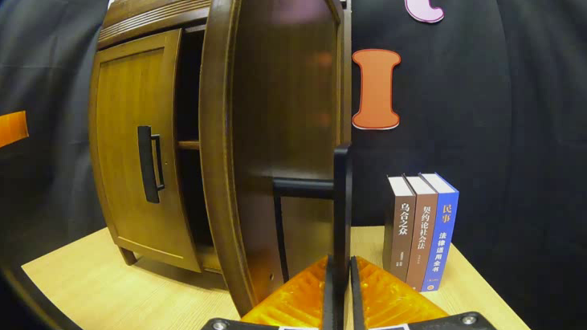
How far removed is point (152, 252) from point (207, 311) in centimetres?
19.5

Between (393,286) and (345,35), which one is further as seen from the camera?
(345,35)

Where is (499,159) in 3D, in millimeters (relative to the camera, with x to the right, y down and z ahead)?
(780, -2, 754)

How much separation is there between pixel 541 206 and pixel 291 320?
100.3 centimetres

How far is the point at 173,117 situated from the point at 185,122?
0.046m

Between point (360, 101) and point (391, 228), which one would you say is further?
point (360, 101)

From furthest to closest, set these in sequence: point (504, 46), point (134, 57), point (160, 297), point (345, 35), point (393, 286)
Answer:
point (504, 46) > point (160, 297) > point (134, 57) > point (345, 35) > point (393, 286)

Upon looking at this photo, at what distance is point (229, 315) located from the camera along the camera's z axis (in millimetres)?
456

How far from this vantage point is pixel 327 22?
0.841 feet

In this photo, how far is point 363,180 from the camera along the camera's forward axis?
2.913 ft

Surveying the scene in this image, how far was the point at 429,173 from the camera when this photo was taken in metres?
0.837

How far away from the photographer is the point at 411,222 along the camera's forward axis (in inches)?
17.15

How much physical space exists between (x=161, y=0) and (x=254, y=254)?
0.559m

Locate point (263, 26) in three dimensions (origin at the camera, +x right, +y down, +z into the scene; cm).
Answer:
(-2.0, -8.9, 12.7)

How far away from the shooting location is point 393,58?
2.529 ft

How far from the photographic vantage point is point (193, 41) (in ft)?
1.385

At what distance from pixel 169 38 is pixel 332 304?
50.3 cm

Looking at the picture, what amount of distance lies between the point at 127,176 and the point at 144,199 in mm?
70

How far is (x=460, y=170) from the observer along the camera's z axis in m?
0.806

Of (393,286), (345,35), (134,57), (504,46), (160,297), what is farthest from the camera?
(504,46)

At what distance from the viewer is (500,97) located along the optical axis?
0.709m

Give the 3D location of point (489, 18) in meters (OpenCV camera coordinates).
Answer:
(0.781, -0.671, 0.647)

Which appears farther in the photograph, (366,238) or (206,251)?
(366,238)
